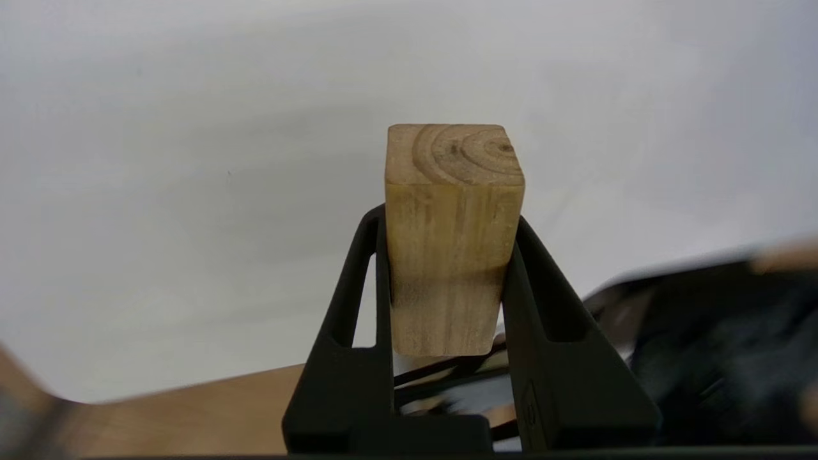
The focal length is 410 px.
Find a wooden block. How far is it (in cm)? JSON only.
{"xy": [455, 183], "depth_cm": 8.5}
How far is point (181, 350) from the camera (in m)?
0.298
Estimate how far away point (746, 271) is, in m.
0.334
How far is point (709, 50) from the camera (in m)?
0.234
